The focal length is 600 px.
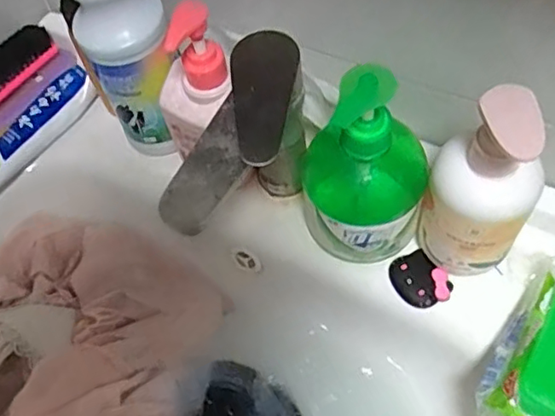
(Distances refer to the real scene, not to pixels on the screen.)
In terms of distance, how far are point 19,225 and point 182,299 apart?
162mm

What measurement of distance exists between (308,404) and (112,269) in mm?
203

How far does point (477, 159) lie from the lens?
350 mm

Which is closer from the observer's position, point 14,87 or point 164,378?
point 164,378

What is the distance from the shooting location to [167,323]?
1.686ft

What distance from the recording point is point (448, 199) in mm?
364

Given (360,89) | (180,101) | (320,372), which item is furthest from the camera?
(320,372)

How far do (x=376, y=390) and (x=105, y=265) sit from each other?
0.252 metres

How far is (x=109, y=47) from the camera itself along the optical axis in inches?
15.98

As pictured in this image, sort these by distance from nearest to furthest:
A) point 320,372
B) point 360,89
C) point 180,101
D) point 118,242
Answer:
point 360,89
point 180,101
point 320,372
point 118,242

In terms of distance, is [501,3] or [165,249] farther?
[165,249]

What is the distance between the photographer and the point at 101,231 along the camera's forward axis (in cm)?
53.9

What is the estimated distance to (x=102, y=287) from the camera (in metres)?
0.516

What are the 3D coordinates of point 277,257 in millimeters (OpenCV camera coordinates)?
(0, 41, 500)

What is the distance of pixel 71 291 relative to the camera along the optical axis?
51.6 cm

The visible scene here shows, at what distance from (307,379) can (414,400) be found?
0.082m

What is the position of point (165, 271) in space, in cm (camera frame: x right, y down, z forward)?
(-9.9, 5.6, 53.1)

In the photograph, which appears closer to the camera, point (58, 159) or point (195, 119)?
point (195, 119)

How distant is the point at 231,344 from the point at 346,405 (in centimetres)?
10.4

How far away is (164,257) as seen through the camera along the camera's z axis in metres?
0.535

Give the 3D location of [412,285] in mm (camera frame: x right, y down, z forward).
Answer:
(96, 55, 436)

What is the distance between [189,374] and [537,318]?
0.869 ft

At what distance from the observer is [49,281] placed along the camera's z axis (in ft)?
1.700
